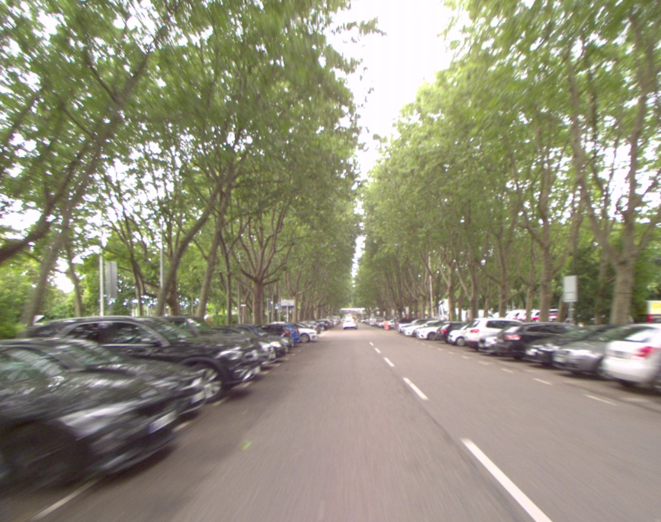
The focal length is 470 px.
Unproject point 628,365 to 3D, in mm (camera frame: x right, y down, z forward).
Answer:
(6268, 2186, 9306)

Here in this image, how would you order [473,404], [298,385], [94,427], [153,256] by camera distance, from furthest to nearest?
[153,256] > [298,385] > [473,404] > [94,427]

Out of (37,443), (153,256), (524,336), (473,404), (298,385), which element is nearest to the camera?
(37,443)

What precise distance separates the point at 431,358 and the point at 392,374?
6.14m

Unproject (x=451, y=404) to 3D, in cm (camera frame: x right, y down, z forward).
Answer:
(232, 275, 852)

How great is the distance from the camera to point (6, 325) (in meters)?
20.1

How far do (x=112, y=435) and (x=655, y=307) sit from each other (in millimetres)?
36537

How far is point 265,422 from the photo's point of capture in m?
7.43

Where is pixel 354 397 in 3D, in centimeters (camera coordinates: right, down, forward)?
(52, 289, 953)

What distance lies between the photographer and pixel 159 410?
5.19m

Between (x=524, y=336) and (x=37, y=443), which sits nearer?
(x=37, y=443)

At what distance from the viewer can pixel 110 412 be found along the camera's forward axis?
460cm

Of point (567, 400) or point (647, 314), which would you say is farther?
point (647, 314)

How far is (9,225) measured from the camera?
2838cm

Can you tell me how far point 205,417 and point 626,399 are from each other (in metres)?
8.46

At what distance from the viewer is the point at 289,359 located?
1947 cm

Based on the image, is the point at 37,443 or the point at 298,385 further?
the point at 298,385

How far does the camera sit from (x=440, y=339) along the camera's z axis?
94.2ft

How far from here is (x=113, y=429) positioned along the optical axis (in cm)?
447

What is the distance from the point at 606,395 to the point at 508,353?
6561mm

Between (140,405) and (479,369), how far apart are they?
11.9m

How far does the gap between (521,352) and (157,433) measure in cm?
1430

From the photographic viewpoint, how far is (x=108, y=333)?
9.18 metres
